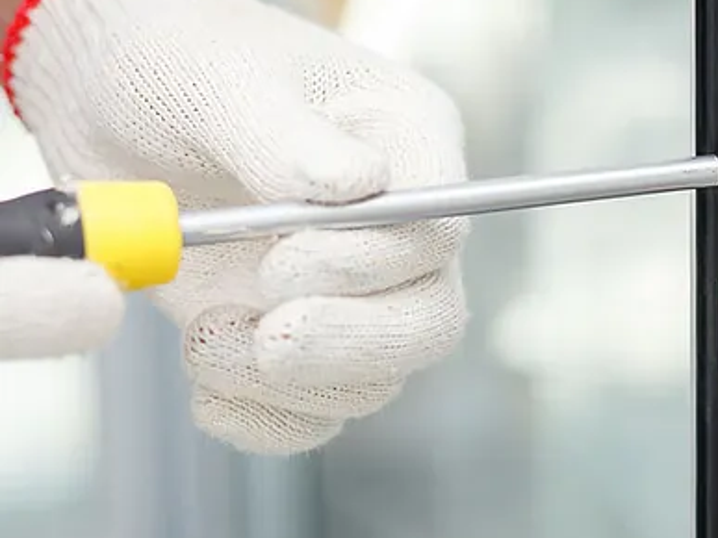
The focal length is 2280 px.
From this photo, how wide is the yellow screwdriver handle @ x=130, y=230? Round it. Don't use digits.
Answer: three centimetres
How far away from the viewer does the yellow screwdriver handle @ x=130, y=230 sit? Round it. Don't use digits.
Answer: fifty-six centimetres
